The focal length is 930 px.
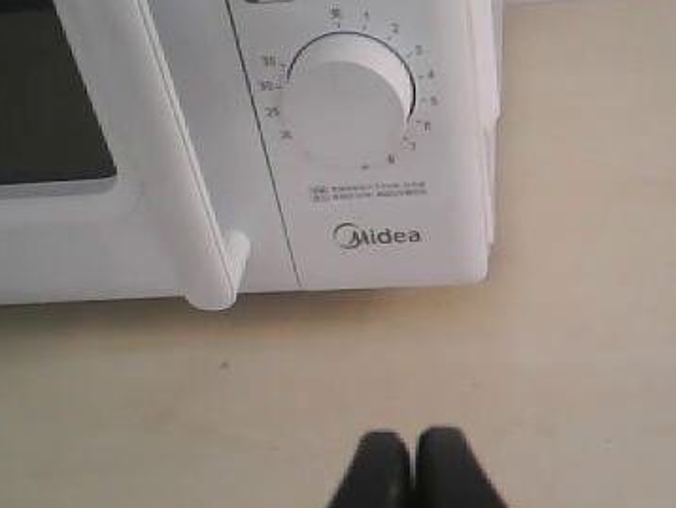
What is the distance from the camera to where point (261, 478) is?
34.7cm

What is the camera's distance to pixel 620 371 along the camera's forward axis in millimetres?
355

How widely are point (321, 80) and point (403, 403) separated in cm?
13.0

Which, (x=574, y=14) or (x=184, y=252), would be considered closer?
(x=184, y=252)

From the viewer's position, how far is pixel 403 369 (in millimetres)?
379

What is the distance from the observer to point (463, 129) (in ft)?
1.105

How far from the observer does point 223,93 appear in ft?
1.123

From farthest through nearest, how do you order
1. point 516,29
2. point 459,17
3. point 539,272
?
point 516,29 > point 539,272 > point 459,17

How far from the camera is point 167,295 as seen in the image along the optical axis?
1.325 ft

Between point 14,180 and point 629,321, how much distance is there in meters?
0.259

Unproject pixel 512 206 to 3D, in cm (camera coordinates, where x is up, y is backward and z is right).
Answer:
(2.4, -45.7, 8.7)

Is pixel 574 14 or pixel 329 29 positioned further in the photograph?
pixel 574 14

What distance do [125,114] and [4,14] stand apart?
0.217 feet

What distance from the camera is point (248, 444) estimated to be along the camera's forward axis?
0.362 meters

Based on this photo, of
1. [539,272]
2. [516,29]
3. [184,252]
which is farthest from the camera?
[516,29]

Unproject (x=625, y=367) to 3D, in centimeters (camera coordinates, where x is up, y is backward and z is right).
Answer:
(-4.4, -35.6, 11.2)

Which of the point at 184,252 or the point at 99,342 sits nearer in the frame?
the point at 184,252

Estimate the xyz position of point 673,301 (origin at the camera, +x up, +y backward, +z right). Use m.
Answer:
(-0.020, -0.381, 0.140)

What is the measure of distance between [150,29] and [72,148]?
9.6cm

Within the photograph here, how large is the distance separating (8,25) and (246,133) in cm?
9.2

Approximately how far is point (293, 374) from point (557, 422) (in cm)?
11.1

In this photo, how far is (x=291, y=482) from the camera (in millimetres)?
342

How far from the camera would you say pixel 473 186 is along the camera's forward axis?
0.354m
